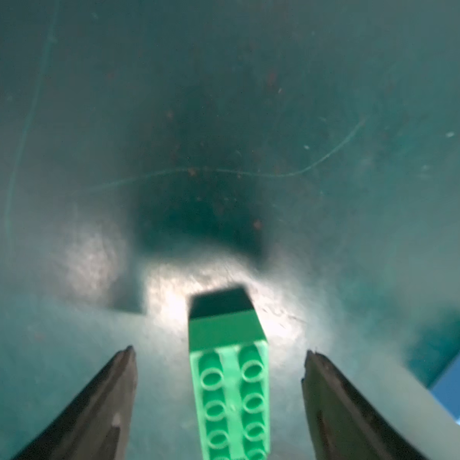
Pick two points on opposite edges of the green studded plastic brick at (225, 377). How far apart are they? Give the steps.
Physical span: about 3.0 cm
Edge pixels: (192, 379), (268, 376)
Span in the image = sqrt((268 - 192)^2 + (379 - 376)^2) = 76 px
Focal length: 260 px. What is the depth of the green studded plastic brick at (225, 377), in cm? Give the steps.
Depth = focal length * physical span / span in the image = 260 * 3.0 / 76 = 10.3 cm
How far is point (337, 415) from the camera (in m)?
0.068
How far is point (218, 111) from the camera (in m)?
0.091
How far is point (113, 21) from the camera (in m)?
0.079
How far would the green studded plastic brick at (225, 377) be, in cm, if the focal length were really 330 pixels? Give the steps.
Depth = focal length * physical span / span in the image = 330 * 3.0 / 76 = 13.0 cm
